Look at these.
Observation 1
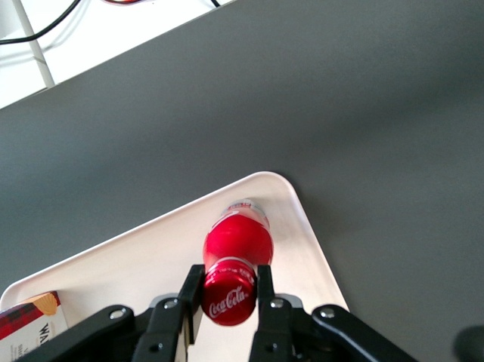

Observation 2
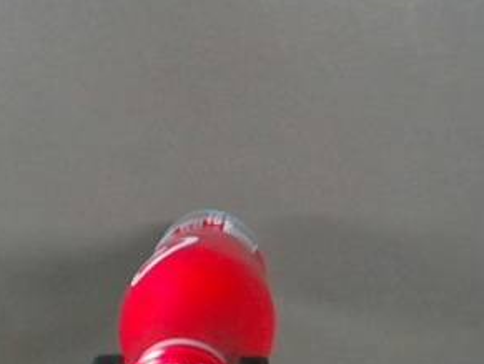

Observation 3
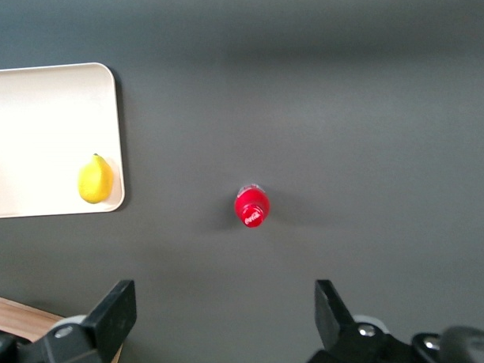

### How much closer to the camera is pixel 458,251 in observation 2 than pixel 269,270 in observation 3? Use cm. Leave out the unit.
17.5

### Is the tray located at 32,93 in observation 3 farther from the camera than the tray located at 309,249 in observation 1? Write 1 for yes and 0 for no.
1

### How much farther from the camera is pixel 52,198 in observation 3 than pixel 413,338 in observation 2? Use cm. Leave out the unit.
15.9

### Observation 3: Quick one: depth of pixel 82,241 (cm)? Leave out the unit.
56.5

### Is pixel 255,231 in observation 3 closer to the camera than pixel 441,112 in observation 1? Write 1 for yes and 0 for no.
0

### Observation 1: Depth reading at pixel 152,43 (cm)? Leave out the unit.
33.7

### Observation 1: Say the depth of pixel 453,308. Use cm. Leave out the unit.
30.2

